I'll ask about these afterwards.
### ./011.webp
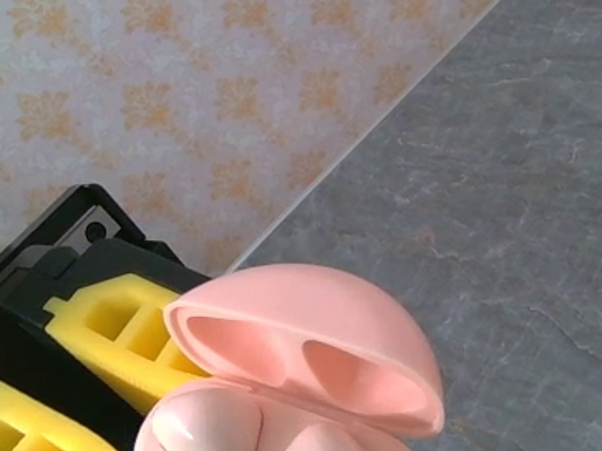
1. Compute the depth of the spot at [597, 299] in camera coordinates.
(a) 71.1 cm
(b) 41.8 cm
b
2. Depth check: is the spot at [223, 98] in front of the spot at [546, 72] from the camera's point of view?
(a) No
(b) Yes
a
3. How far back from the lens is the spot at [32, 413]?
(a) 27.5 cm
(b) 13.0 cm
b
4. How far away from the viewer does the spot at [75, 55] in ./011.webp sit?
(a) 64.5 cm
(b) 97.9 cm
a
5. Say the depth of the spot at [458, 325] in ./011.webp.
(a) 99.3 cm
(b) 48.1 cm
b
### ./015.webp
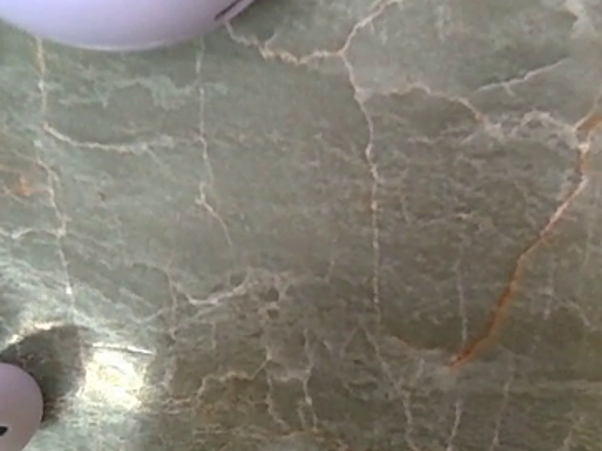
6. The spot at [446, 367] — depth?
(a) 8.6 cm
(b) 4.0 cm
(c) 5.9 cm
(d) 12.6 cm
a
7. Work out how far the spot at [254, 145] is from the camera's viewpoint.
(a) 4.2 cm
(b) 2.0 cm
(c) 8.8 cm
c
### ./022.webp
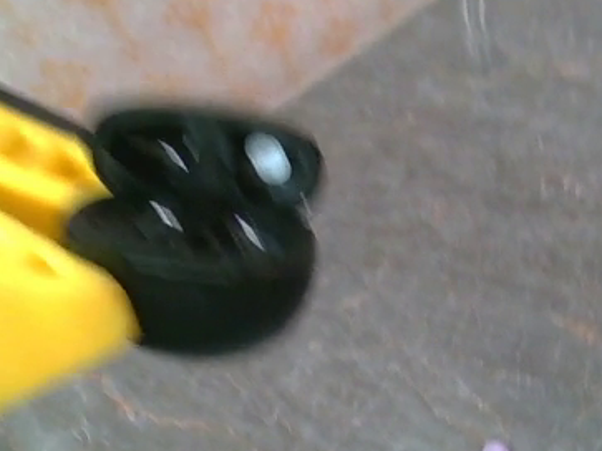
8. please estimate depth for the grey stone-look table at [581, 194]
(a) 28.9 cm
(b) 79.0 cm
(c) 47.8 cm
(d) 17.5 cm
c
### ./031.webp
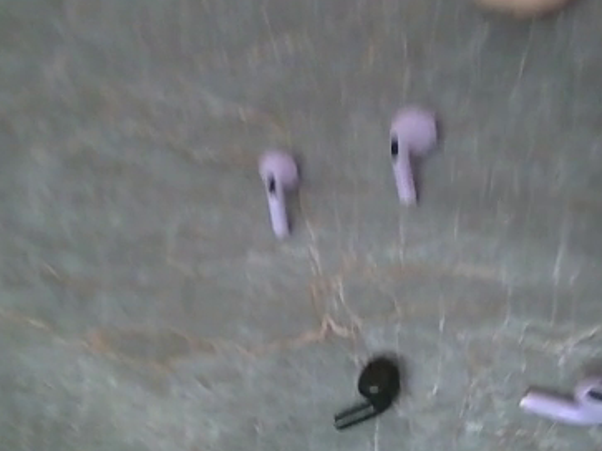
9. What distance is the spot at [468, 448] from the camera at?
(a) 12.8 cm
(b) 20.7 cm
b
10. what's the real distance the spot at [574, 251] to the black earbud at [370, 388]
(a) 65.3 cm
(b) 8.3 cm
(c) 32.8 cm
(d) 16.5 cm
b
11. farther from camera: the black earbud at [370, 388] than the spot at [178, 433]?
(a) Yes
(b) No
b
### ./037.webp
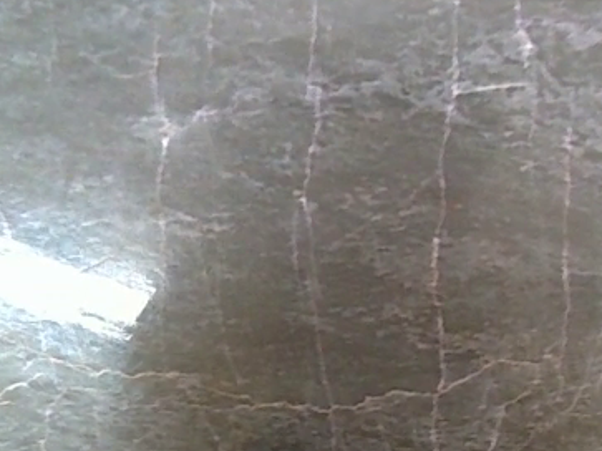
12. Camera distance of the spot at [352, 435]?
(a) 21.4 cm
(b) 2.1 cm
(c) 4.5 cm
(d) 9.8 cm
d
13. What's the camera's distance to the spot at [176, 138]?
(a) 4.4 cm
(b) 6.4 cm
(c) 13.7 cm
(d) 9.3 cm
d
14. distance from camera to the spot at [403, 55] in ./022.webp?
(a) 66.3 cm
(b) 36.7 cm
a
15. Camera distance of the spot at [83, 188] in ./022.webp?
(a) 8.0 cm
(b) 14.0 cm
b
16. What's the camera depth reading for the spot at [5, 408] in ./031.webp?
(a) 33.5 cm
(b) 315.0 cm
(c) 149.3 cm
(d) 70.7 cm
a
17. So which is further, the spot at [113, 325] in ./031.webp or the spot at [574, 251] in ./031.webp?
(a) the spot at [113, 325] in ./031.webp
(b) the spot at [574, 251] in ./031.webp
a
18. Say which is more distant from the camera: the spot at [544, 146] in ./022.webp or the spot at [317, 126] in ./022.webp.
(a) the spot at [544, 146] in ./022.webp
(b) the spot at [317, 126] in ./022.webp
b
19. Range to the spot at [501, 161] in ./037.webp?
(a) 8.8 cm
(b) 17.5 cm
a
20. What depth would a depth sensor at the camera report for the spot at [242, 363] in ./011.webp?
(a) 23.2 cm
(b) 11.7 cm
b
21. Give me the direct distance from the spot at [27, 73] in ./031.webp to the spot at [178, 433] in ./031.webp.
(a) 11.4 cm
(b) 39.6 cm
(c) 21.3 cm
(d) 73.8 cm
c
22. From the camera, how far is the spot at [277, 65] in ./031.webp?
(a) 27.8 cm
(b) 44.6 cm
a
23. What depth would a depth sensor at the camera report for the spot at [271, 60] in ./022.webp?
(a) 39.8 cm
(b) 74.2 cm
b
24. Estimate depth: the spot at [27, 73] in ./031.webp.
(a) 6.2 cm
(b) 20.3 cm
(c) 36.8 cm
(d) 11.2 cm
c
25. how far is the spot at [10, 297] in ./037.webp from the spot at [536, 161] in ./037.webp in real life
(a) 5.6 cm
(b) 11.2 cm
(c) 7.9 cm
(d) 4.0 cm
c
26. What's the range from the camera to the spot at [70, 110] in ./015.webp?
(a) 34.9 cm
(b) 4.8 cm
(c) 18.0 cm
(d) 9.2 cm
d
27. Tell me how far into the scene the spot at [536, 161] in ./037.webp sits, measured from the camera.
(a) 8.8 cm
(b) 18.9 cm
a
